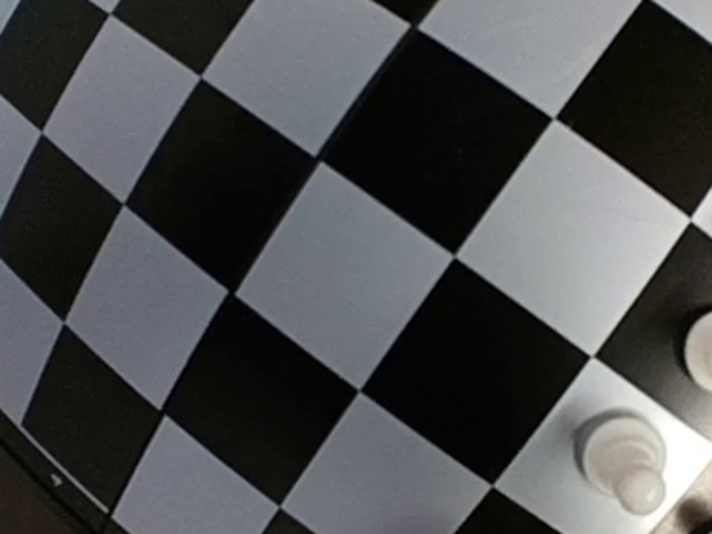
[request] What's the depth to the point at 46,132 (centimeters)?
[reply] Roughly 14.0 centimeters from the viewpoint.
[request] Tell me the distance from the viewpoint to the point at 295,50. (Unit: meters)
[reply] Estimated at 0.123 meters.
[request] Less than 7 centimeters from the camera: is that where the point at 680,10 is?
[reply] nope
